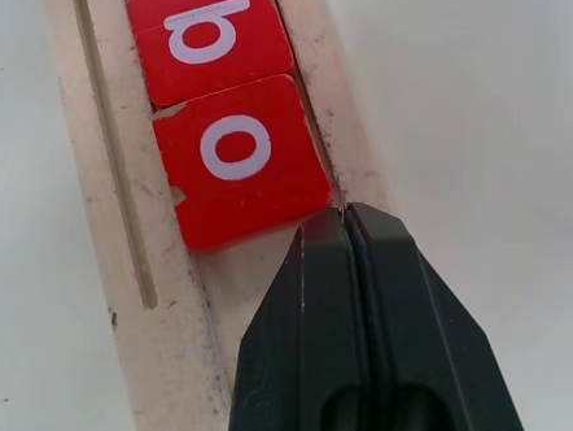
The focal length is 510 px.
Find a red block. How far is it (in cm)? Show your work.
Position in the image: (205, 21)
Edge pixels: (138, 46), (275, 8)
Apparent span = sqrt((275 - 138)^2 + (46 - 8)^2) = 142 px
Real span: about 3.1 cm
Distance from the camera = focal length * real span / apparent span = 510 * 3.1 / 142 = 11.1 cm
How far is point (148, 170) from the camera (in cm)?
10.5
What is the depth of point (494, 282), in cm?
10.7
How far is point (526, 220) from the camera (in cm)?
11.0
